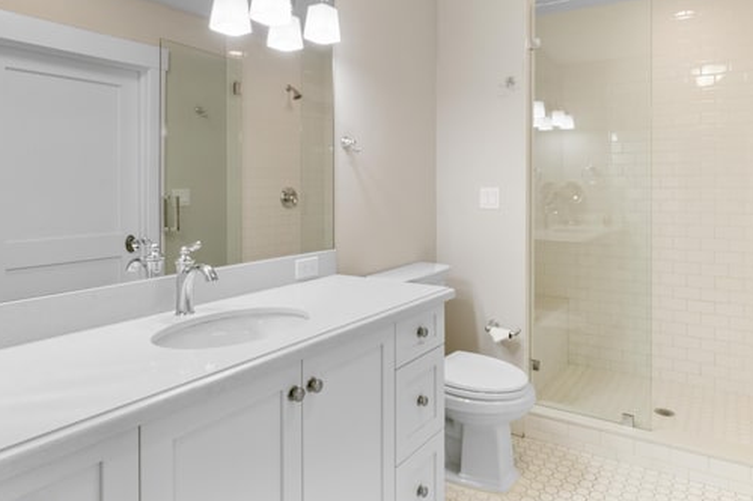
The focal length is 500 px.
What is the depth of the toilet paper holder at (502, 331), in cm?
257.0
